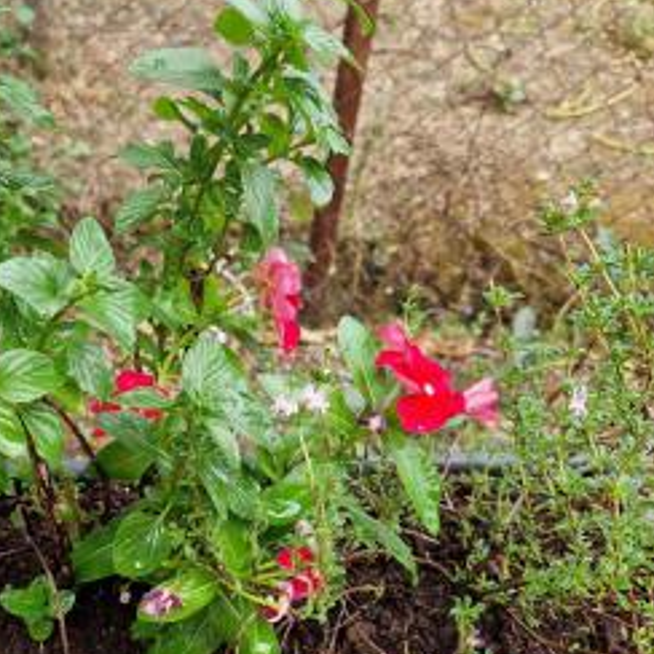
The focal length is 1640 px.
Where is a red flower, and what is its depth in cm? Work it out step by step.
Position in the image: (430, 387)
Opposite edges: (379, 333), (494, 424)
Size in pixels = √((494 − 379)² + (424 − 333)²) = 147 px
True size ≈ 7.7 cm
Depth = focal length × true size ÷ size in pixels = 1640 × 7.7 ÷ 147 = 85.9 cm
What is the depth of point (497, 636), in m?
0.998
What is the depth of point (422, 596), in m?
1.017
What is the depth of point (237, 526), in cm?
87.5
